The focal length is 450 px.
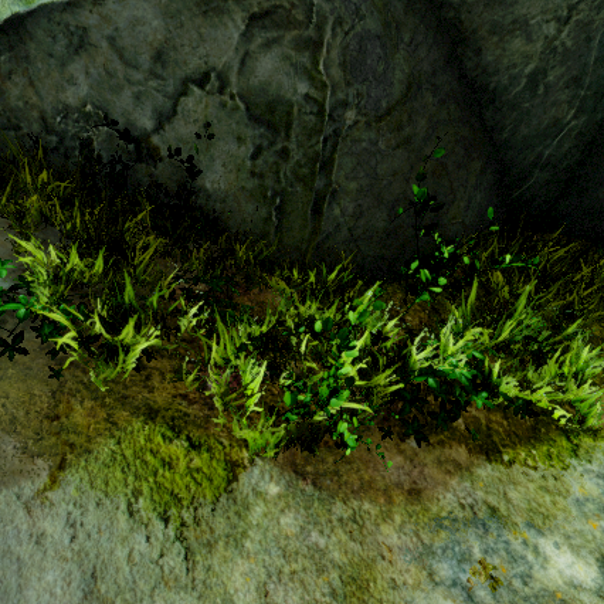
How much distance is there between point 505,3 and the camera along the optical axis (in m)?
4.13

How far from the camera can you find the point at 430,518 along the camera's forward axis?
8.54 feet

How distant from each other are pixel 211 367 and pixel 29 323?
1.20 m

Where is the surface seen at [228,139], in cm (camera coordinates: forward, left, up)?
(381, 63, 134)

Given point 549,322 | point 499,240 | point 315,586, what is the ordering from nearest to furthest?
point 315,586 → point 549,322 → point 499,240

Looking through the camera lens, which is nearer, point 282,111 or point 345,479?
point 345,479

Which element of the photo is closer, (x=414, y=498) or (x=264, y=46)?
(x=414, y=498)

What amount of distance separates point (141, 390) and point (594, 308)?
368 cm

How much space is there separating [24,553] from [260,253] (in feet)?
8.83

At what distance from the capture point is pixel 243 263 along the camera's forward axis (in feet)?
12.5

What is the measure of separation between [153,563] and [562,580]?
2.17m

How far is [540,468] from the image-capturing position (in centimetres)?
298

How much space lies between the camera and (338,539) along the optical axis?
2.41 metres

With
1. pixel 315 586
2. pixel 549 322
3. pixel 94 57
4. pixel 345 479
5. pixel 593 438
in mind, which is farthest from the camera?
pixel 549 322

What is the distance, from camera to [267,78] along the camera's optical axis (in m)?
3.69

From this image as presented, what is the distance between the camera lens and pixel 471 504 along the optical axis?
2.71 m

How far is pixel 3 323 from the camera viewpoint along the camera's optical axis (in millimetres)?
2685

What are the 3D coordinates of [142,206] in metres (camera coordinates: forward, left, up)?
(3.80, 1.38, 0.81)

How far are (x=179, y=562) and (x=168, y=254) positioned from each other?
221 centimetres

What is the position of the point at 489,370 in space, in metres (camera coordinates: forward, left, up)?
(3.52, -1.38, -0.52)

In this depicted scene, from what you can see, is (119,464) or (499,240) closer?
(119,464)

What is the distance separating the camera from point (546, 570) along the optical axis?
253 cm

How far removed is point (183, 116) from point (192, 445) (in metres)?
2.69
